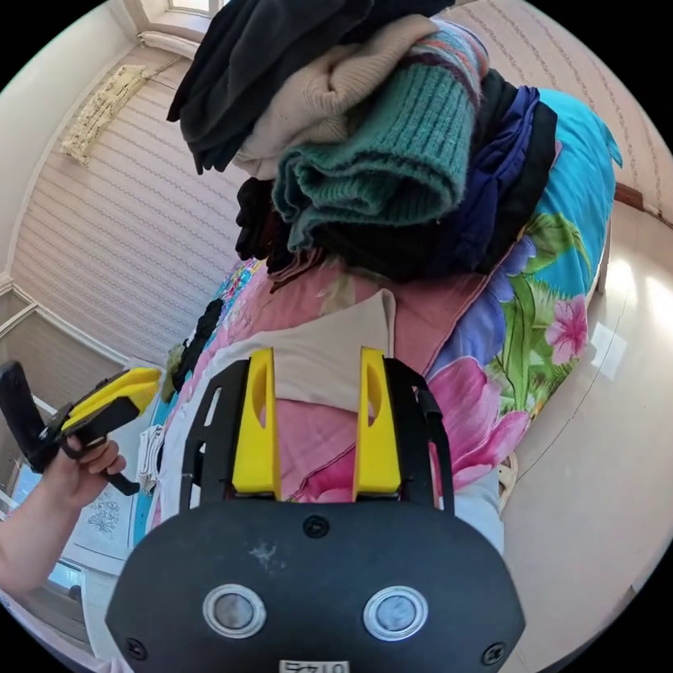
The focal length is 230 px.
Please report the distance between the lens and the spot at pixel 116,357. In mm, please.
1584 mm, roughly.

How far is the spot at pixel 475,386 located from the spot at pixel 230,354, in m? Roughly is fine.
roughly 0.58 m

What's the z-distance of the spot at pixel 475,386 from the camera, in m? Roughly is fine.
It's 0.17 m away.

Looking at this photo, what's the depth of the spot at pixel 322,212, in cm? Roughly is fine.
Roughly 21 cm from the viewpoint.

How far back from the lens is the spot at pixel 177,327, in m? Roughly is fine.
Roughly 1.89 m from the viewpoint.

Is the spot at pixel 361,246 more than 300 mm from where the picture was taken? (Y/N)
N

